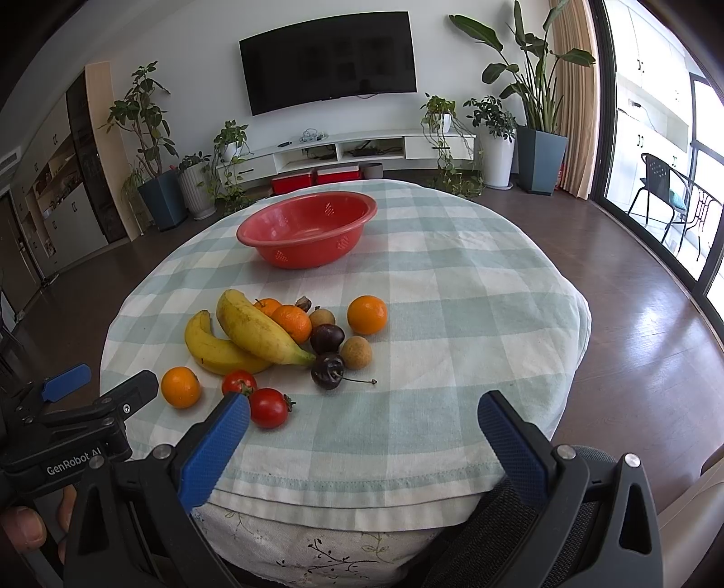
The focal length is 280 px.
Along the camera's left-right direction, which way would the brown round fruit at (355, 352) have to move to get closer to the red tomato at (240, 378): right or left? left
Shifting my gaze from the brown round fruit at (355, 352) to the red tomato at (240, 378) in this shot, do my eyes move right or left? left
